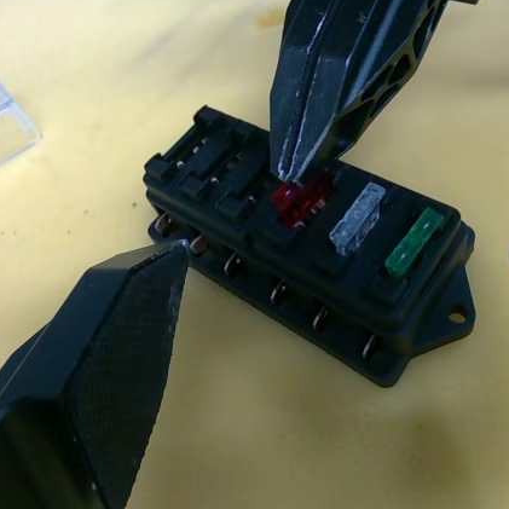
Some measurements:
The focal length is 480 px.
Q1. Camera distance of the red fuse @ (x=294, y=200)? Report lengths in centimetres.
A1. 12.5 centimetres

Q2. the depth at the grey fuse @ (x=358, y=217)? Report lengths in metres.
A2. 0.119 metres

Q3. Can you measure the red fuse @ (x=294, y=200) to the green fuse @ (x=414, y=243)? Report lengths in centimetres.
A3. 3.2 centimetres

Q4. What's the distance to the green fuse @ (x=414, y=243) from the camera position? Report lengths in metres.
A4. 0.116 metres

